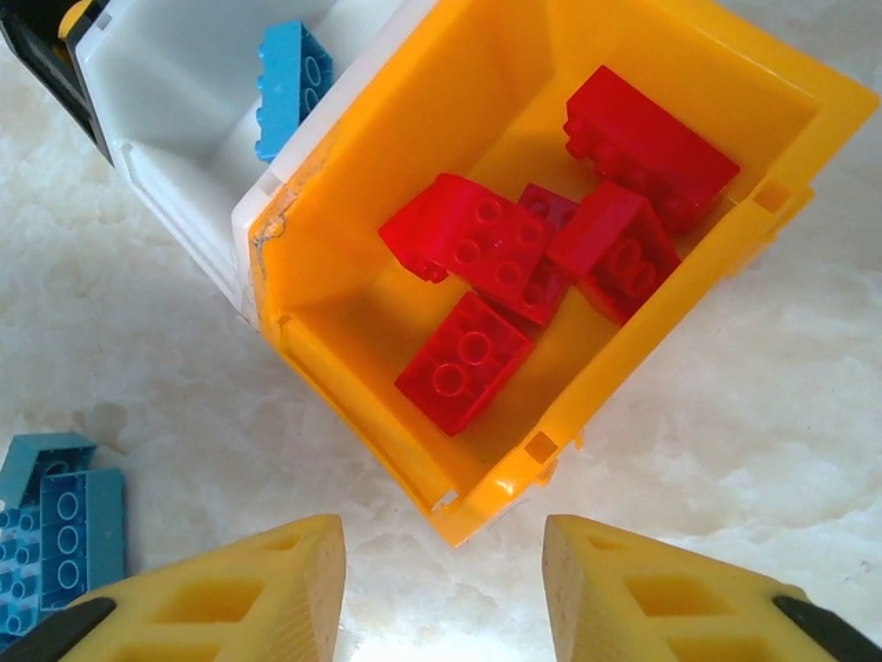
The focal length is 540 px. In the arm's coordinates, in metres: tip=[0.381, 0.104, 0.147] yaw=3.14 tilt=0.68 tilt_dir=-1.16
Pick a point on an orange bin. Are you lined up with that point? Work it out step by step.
Orange bin: at (469, 112)
Going straight down, the gripper lands at: (510, 498)
Gap right in the picture ≈ -0.018 m
Gap up in the picture ≈ 0.136 m
Picture right, in the arm's axes = (cos(yaw), sin(yaw)) = (cos(3.14), sin(3.14)) = (-1.000, 0.002)
Picture up, in the arm's axes = (-sin(yaw), cos(yaw)) = (-0.002, -1.000)
Move = gap right × picture right + gap up × picture up = -0.018 × (-1.000, 0.002) + 0.136 × (-0.002, -1.000) = (0.018, -0.136) m
Goal = tip + move = (0.381, 0.104) + (0.018, -0.136) = (0.399, -0.032) m
Length of the move = √(0.018² + (-0.136)²) = 0.137 m
Lined up (within 0.02 m)? 0.137 ≥ 0.02, so no
